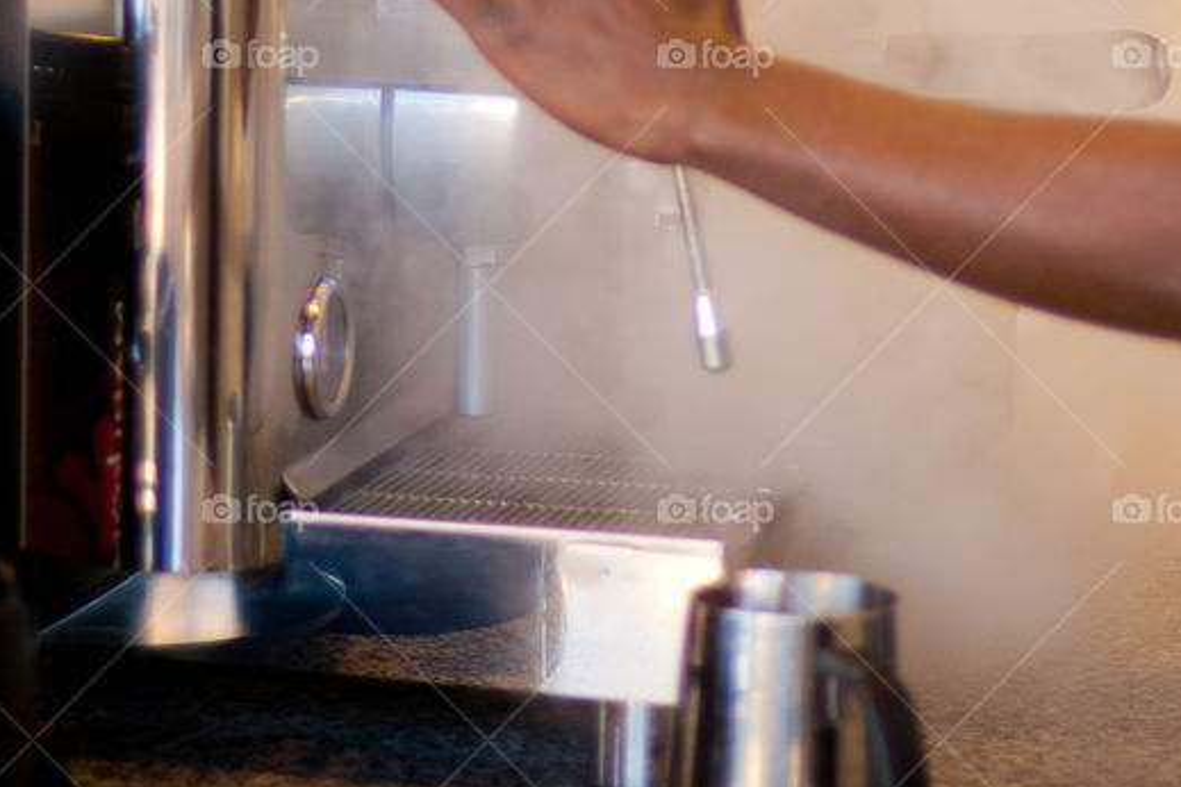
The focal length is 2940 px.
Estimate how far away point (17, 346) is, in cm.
121.2
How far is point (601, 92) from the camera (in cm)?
112.1
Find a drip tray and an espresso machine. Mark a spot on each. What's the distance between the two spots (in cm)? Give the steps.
Drip tray: pixel (519, 565), depth ≈ 128.5 cm
Espresso machine: pixel (251, 133), depth ≈ 115.6 cm
Gap in the image plane ≈ 21.4 cm
Depth gap = 128.5 - 115.6 = 12.9 cm
Total distance = √(gap in the image plane² + depth gap²) = √(21.4² + 12.9²) = 25.0 cm
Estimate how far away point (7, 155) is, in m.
1.204
